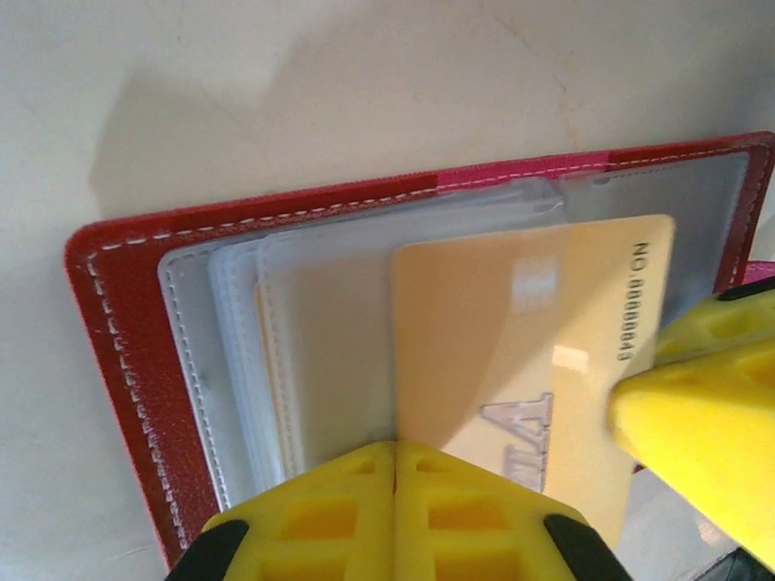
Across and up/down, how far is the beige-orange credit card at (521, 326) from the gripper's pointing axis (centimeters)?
2.4 to the right, 2.7 up
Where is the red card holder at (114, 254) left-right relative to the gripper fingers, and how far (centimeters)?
4.0 to the left
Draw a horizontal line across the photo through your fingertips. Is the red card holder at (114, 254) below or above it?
above
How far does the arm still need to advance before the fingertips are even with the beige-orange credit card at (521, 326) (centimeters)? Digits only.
0.9
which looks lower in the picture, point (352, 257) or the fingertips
the fingertips
